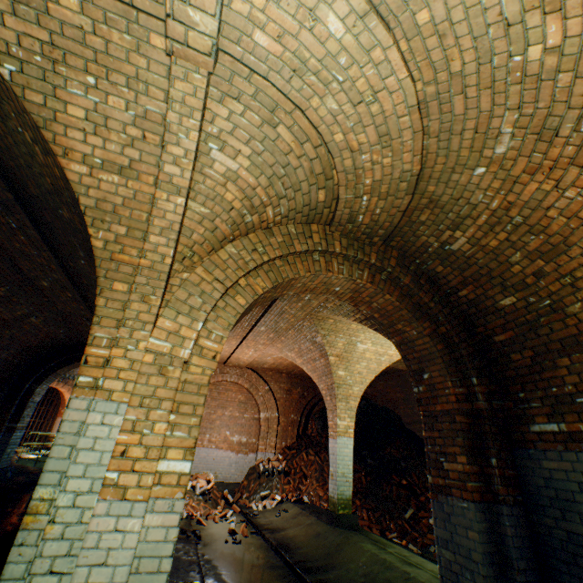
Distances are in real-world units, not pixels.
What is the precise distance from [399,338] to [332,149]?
3.01 metres

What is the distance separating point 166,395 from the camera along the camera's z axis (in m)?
2.59

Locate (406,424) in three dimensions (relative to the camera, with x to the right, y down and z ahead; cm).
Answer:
(476, 547, 1203)

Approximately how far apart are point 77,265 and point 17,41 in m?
4.17

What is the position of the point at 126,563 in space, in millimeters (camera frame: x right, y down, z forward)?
(-1179, 1939, 2078)

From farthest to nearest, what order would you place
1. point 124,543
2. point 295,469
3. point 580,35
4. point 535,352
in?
point 295,469 > point 535,352 > point 124,543 > point 580,35

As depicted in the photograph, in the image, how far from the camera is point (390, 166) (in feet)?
10.0

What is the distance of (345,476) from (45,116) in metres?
8.59

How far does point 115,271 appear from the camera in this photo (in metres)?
2.93

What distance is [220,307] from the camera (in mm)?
3221

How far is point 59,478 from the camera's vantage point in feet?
7.62

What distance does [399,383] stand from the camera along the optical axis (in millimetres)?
11555

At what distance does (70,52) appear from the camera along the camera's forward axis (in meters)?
2.34

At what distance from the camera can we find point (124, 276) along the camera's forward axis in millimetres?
2953

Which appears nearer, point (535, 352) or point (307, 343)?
point (535, 352)

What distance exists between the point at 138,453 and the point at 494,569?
391 cm

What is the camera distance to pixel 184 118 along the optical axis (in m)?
2.49

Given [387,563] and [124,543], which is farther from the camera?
[387,563]

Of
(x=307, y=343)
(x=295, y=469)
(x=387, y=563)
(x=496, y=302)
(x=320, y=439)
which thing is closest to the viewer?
(x=496, y=302)

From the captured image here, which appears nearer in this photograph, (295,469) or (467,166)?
(467,166)

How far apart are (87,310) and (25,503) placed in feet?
18.5

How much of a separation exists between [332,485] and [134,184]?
7.93 metres

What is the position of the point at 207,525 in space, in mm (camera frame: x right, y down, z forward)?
(-2210, 6128, 7645)
